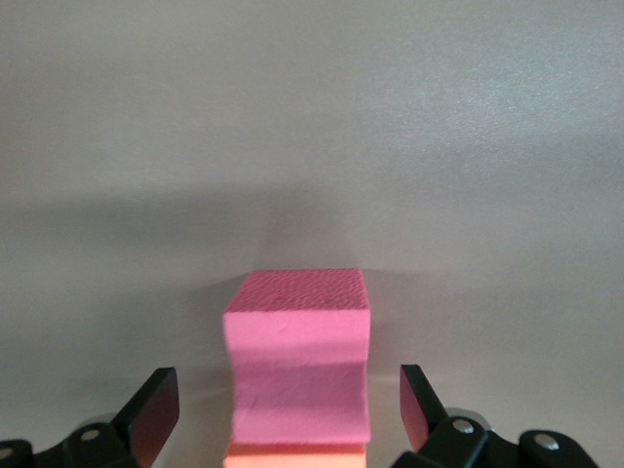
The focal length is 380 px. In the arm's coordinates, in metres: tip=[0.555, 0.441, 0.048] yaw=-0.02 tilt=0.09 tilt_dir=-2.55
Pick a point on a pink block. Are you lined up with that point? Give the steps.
Pink block: pixel (297, 351)
Where the gripper would land: (289, 372)
Offset right in the image ≈ 0.005 m
Offset up in the image ≈ 0.015 m
Image right, in the arm's axes = (cos(yaw), sin(yaw)) = (cos(-0.02), sin(-0.02)) = (1.000, -0.020)
Image up, in the arm's axes = (-sin(yaw), cos(yaw)) = (0.020, 1.000)
Move = offset right × image right + offset up × image up = 0.005 × (1.000, -0.020) + 0.015 × (0.020, 1.000) = (0.005, 0.015) m
Goal = tip + move = (0.555, 0.441) + (0.005, 0.015) = (0.560, 0.456) m
Length of the move = √(0.005² + 0.015²) = 0.016 m
Lined up (within 0.02 m)? 0.016 < 0.02, so yes
